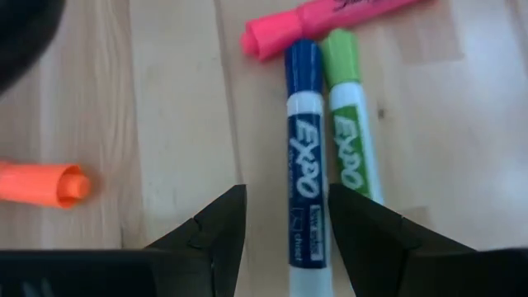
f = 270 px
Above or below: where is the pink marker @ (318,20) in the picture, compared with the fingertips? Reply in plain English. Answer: In the picture, the pink marker @ (318,20) is above the fingertips.
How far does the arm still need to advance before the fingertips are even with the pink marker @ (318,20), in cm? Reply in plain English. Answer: Depth-wise, along the approach, the pink marker @ (318,20) lies in front of the fingers by 4.3 centimeters.
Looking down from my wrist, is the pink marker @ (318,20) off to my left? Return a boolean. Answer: False
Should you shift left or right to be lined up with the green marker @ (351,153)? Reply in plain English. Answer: With respect to the fingers, the green marker @ (351,153) is located on the right.
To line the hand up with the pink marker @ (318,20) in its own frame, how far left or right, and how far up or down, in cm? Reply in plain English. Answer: To center the pink marker @ (318,20) on the tool axis, the gripper moves 1.5 centimeters right and 7.1 centimeters up.
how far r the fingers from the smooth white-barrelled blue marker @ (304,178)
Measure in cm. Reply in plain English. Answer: The gap between the jaw tips and the smooth white-barrelled blue marker @ (304,178) is about 1.0 centimeters.
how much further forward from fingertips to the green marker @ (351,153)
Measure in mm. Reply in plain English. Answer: The green marker @ (351,153) lies ahead of the gripper tips, along the gripper axis, by 11 millimeters.
